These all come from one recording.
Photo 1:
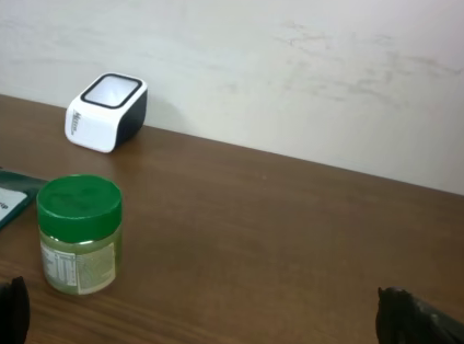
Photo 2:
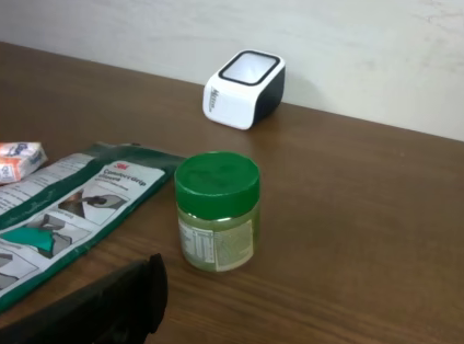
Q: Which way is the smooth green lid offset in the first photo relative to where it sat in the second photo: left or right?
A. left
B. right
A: A. left
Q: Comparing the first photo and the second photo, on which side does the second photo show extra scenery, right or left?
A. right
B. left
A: B. left
